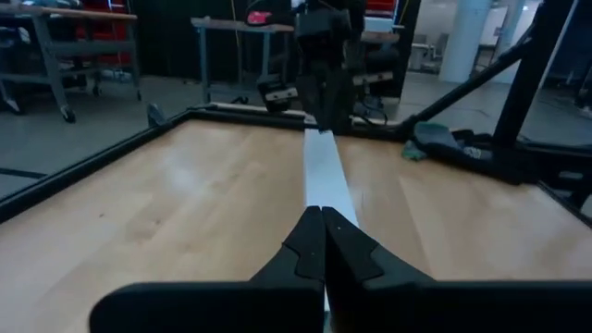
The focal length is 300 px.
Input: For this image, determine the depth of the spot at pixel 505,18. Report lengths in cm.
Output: 447.6 cm
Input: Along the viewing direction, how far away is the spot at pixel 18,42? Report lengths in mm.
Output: 2798 mm
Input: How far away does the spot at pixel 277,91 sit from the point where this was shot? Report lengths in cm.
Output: 41.2 cm
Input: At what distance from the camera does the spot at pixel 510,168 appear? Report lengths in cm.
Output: 52.4 cm
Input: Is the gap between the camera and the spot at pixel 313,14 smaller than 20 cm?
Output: nope
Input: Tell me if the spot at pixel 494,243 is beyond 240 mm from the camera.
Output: yep
